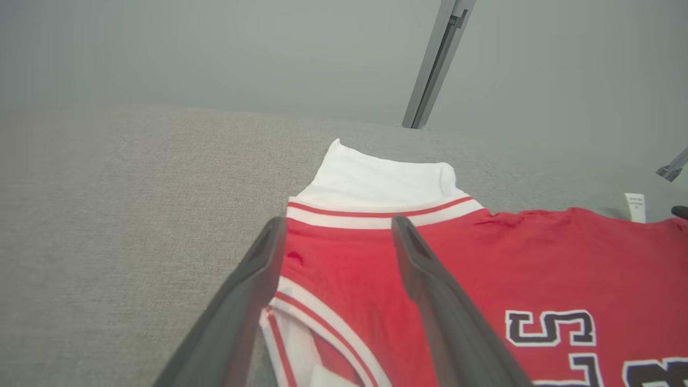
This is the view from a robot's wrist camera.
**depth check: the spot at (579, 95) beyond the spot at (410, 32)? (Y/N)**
Y

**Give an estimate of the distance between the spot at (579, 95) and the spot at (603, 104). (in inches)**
About 3.7 in, straight-line.

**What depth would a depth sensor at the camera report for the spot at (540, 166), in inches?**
Roughly 12.9 in from the viewpoint.

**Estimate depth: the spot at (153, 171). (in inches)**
The spot at (153, 171) sits about 8.2 in away.

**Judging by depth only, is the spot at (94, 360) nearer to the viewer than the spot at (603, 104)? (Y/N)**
Y

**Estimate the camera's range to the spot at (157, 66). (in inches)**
It's about 19.7 in away.

